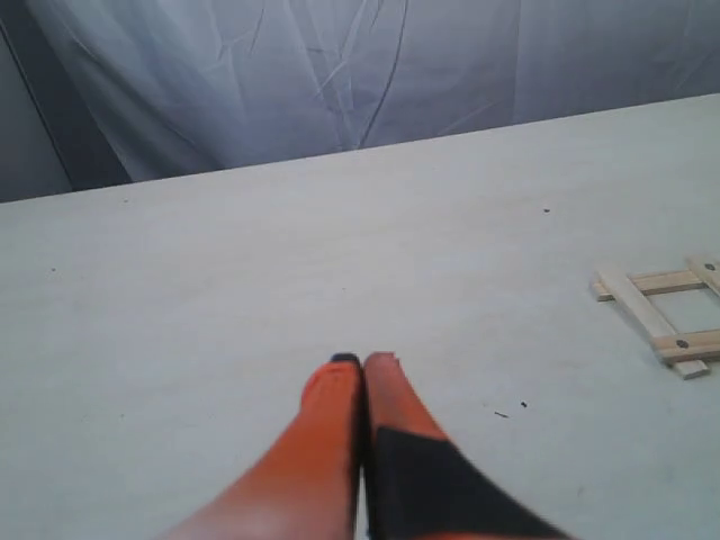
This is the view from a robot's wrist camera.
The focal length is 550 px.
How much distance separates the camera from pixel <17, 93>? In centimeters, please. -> The depth is 87.2cm.
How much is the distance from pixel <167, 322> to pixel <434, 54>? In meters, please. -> I get 0.519m.
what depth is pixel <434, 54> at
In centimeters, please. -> Estimated at 76.5cm.
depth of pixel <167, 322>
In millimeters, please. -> Depth: 460mm.
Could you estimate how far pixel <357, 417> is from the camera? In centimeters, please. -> Close to 9.3cm.
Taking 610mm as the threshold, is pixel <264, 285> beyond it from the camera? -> Nope.
